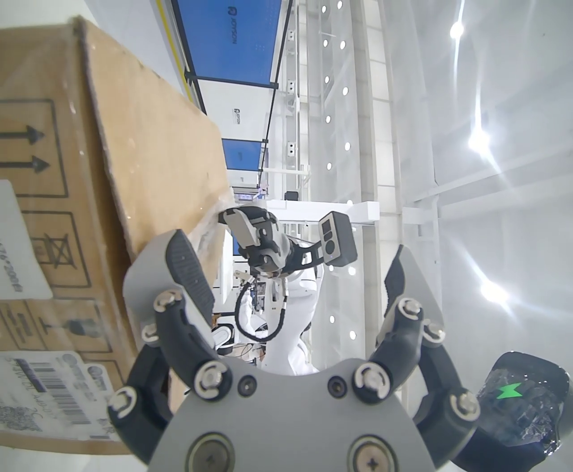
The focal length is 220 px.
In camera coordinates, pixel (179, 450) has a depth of 4 centimeters.
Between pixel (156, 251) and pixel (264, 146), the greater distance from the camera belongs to pixel (264, 146).
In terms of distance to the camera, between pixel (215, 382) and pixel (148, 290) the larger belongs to pixel (148, 290).
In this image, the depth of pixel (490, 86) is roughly 348 centimeters.
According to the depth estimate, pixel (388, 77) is 553 centimeters from the camera.
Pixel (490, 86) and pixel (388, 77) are 277 centimeters apart.
